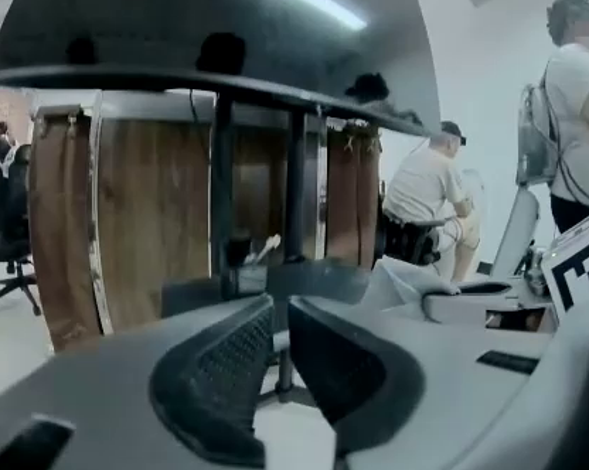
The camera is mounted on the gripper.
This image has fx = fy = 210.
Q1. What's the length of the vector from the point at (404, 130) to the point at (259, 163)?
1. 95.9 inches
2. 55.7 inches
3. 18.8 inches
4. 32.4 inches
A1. 3. 18.8 inches

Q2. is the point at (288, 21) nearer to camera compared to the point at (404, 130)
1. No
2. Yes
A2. 2. Yes

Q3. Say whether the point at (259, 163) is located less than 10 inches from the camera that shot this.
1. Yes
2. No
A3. 2. No

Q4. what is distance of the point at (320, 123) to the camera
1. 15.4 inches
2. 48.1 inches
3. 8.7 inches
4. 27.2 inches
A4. 4. 27.2 inches

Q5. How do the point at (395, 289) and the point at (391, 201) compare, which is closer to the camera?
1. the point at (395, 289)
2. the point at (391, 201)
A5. 1. the point at (395, 289)

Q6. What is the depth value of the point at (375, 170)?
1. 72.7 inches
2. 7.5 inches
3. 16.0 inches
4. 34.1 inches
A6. 4. 34.1 inches

